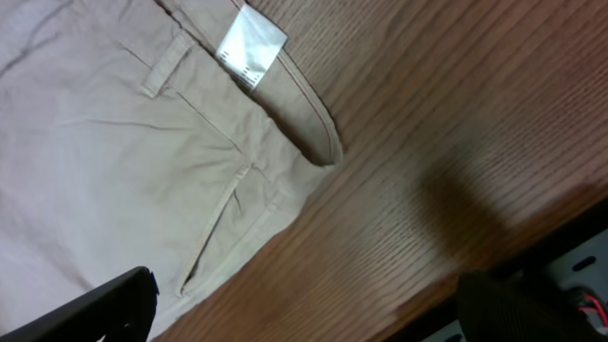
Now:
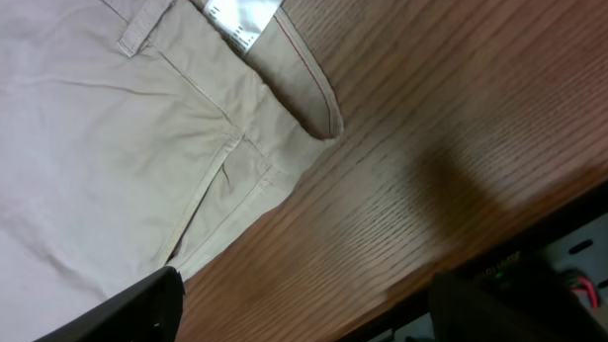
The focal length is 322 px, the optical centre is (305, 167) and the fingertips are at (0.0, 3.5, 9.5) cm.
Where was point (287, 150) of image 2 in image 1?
[291, 176]
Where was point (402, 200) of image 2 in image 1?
[405, 220]
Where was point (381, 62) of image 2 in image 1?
[376, 93]
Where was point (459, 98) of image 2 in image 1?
[452, 122]
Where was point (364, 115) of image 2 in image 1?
[363, 141]
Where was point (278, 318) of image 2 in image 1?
[291, 339]
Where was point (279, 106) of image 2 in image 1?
[282, 137]
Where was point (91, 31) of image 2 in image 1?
[120, 77]
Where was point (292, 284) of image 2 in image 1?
[303, 304]
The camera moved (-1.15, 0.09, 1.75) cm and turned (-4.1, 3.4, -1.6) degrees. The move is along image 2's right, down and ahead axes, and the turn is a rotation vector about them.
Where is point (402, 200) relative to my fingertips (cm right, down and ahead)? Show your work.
Same point in image 1: (405, 220)
Lens distortion: small
With the camera's turn undone = (405, 220) rotated by (4.1, -3.4, 1.6) degrees = (382, 198)
Shift in x = 382 - 402 = -20 px
Pixels from centre = 382 - 305 = 77 px
Depth = (focal length * move right - pixels from centre * move ahead) / shift = (322 * (-1.15) - 77 * 1.75) / (-20) = (-370.3 - 134.75) / (-20) = -505.05 / (-20) = 25.3 cm
Right of the camera = (x - centre x) * depth / focal length = (402 - 305) * 25.3 / 322 = 7.6 cm
Down from the camera = (y - centre y) * depth / focal length = (200 - 167) * 25.3 / 322 = 2.6 cm
Offset = (right, down, depth) - fingertips = (7.6, 2.6, 25.3) - (0.0, 3.5, 9.5) = (7.6, -0.9, 15.8) cm
Between the fingers? no
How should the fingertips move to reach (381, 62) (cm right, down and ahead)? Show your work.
Same point in image 1: (376, 93)
Lens distortion: small
With the camera's turn undone = (376, 93) rotated by (4.1, -3.4, 1.6) degrees = (360, 71)
Shift in x = 360 - 381 = -21 px
Pixels from centre = 360 - 305 = 55 px
Depth = (focal length * move right - pixels from centre * move ahead) / shift = (322 * (-1.15) - 55 * 1.75) / (-21) = (-370.3 - 96.25) / (-21) = -466.55 / (-21) = 22.2 cm
Right of the camera = (x - centre x) * depth / focal length = (381 - 305) * 22.2 / 322 = 5.2 cm
Down from the camera = (y - centre y) * depth / focal length = (62 - 167) * 22.2 / 322 = -7.2 cm
Offset = (right, down, depth) - fingertips = (5.2, -7.2, 22.2) - (0.0, 3.5, 9.5) = (5.2, -10.7, 12.7) cm
Between the fingers? no
